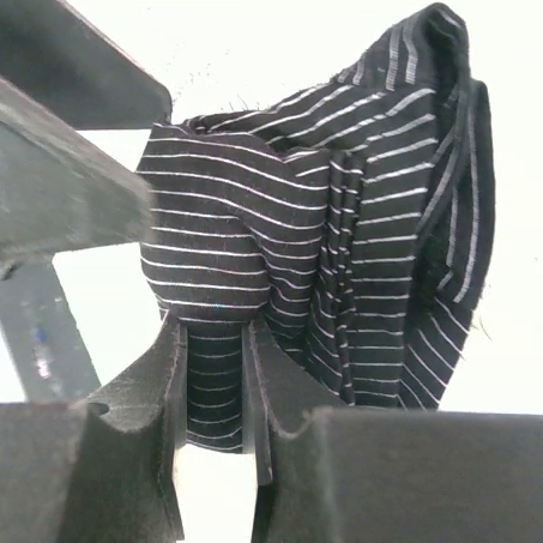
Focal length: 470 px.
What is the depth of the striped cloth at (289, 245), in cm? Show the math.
Actual span ≈ 8.9 cm
Endpoints: (149, 283), (493, 190)
Apparent span = √((493 − 149)² + (283 − 190)²) = 356 px
Distance = focal length × actual span ÷ apparent span = 470 × 8.9 ÷ 356 = 11.8 cm
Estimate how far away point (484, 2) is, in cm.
10.5
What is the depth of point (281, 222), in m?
0.114
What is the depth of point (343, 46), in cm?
13.1
